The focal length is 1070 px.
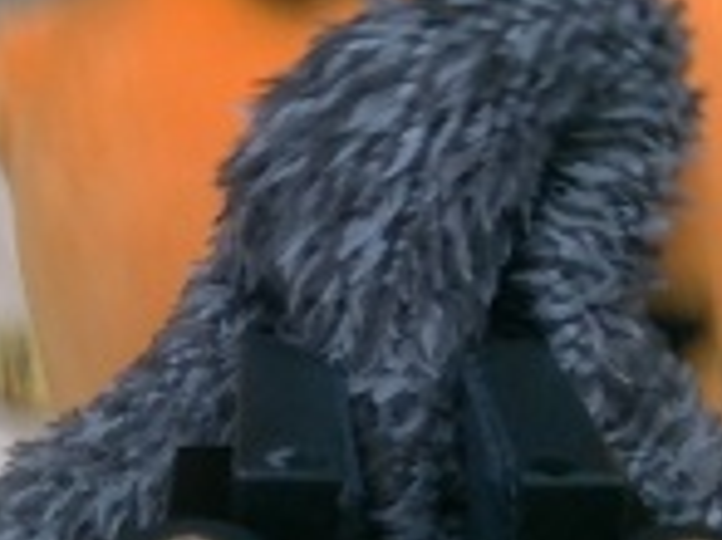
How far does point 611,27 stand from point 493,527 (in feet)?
0.158

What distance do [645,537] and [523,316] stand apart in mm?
29

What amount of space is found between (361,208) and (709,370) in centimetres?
3.9

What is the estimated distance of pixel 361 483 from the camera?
8.4 centimetres

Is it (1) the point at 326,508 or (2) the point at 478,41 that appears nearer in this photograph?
(1) the point at 326,508

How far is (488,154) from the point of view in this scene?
0.309 feet

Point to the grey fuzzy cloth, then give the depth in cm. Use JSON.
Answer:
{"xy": [464, 139], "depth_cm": 9.3}

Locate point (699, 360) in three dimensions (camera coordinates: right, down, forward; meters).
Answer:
(0.033, 0.009, 0.106)

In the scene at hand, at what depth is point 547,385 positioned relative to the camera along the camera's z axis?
0.085 meters

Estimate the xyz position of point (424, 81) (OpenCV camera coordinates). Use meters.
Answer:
(0.005, -0.016, 0.095)

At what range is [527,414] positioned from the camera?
8.0 cm

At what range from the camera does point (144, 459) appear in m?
0.091

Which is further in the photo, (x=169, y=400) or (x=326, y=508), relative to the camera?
(x=169, y=400)

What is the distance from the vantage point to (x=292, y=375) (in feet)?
0.283

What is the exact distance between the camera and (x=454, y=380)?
0.090 meters

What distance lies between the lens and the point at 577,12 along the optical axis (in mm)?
98
